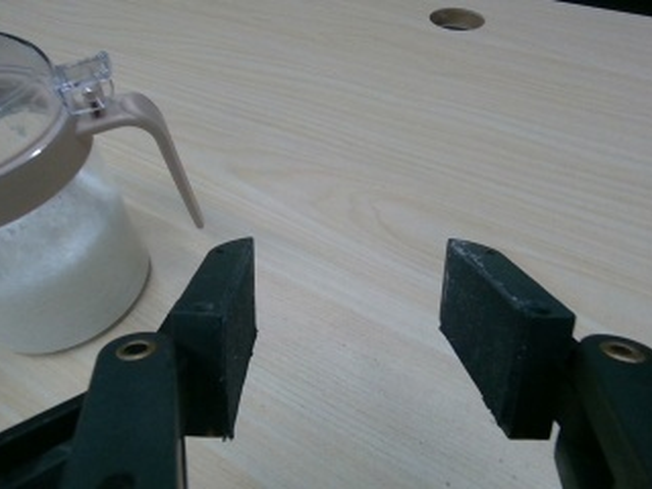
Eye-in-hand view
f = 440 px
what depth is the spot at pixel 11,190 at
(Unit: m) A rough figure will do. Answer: 0.13 metres
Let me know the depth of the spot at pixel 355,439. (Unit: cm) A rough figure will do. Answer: 17 centimetres
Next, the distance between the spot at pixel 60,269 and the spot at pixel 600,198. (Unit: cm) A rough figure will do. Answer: 27 centimetres
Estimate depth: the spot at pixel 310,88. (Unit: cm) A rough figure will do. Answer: 33 centimetres
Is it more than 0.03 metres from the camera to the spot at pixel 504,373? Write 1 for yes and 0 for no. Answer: 1
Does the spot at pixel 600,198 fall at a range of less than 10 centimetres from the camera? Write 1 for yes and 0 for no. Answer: 0
